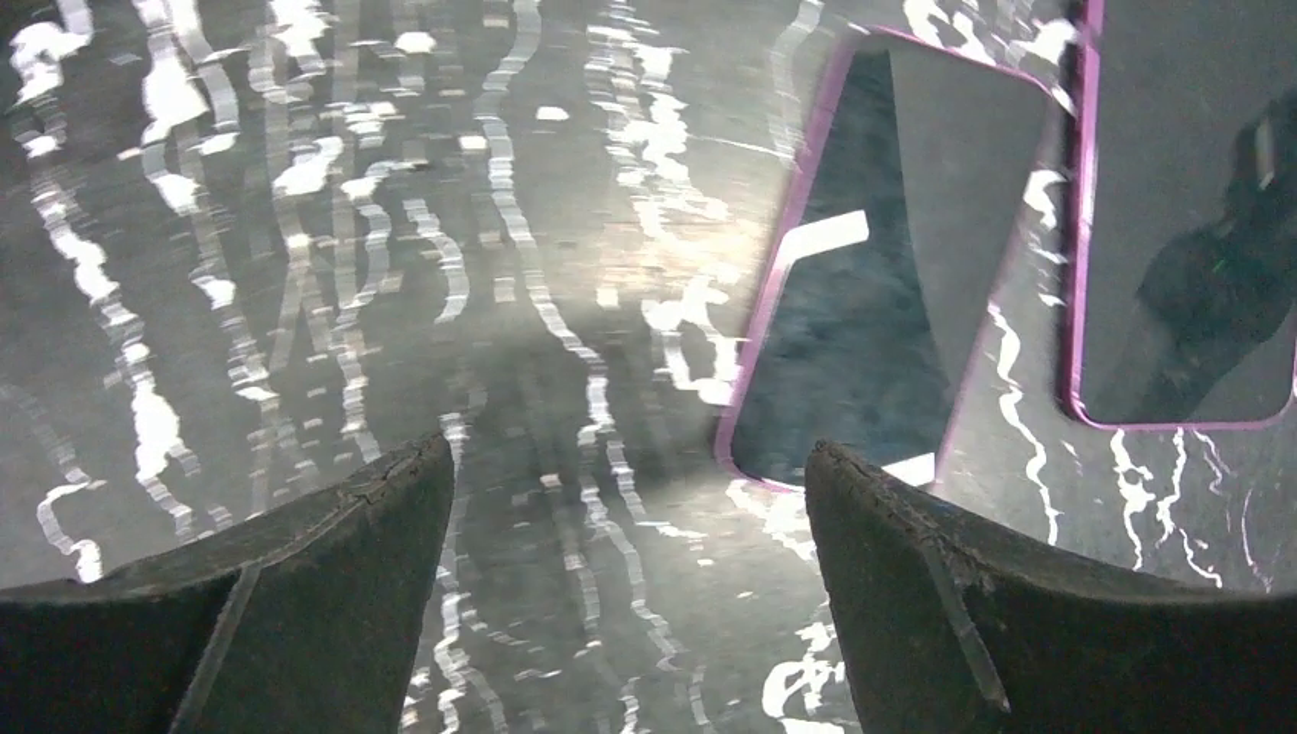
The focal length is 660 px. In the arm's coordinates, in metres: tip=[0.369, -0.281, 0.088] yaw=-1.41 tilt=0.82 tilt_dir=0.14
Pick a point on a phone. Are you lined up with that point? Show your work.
Phone: at (926, 129)
Where the gripper would land, going straight down: (625, 415)
Offset right in the image ≈ 0.097 m
Offset up in the image ≈ 0.093 m
Image right, in the arm's axes = (cos(yaw), sin(yaw)) = (cos(-1.41), sin(-1.41)) = (0.160, -0.987)
Image up, in the arm's axes = (-sin(yaw), cos(yaw)) = (0.987, 0.160)
Move = offset right × image right + offset up × image up = 0.097 × (0.160, -0.987) + 0.093 × (0.987, 0.160) = (0.107, -0.081) m
Goal = tip + move = (0.369, -0.281) + (0.107, -0.081) = (0.476, -0.362) m
Distance to move = √(0.107² + (-0.081)²) = 0.134 m
Lined up (within 0.02 m)? 0.134 ≥ 0.02, so no
